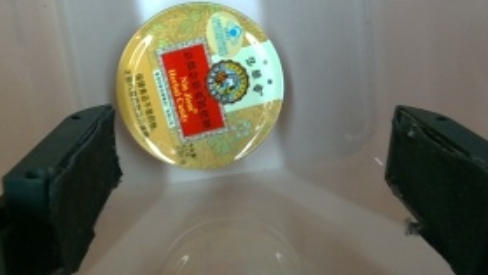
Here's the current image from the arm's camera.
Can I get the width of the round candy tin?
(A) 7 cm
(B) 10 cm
A
